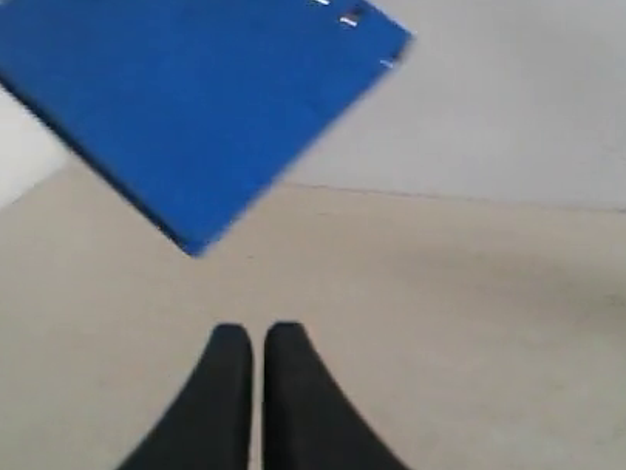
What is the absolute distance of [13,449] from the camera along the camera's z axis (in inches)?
25.90

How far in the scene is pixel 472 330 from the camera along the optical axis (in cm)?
63.4

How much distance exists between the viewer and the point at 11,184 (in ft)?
3.522

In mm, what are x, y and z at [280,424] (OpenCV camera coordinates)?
(-4, 22, 91)

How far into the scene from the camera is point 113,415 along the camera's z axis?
2.162 feet

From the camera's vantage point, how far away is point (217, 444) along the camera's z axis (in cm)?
8.3

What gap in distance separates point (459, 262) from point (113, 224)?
46.8cm

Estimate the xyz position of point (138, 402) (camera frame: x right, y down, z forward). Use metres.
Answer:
(-0.151, 0.144, 0.665)

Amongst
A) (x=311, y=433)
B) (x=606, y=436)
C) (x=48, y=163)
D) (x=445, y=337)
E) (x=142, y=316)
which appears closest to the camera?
(x=311, y=433)

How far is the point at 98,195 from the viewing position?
3.483ft

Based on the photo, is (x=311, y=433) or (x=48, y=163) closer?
(x=311, y=433)

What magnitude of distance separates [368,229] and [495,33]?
0.242 m

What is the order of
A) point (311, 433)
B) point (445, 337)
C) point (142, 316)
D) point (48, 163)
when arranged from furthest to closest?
point (48, 163) → point (142, 316) → point (445, 337) → point (311, 433)

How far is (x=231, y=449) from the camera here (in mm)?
82

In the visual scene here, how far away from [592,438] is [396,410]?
13.4 cm

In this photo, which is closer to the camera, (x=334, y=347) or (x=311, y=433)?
(x=311, y=433)

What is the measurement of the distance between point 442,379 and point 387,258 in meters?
0.178

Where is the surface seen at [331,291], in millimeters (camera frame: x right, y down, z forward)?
(17, 53, 726)

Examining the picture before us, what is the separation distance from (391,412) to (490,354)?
3.56 inches

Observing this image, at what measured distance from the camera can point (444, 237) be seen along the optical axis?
752 mm

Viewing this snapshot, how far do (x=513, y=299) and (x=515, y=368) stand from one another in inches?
3.18

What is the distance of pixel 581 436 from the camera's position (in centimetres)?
52.2

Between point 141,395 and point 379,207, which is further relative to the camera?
point 379,207
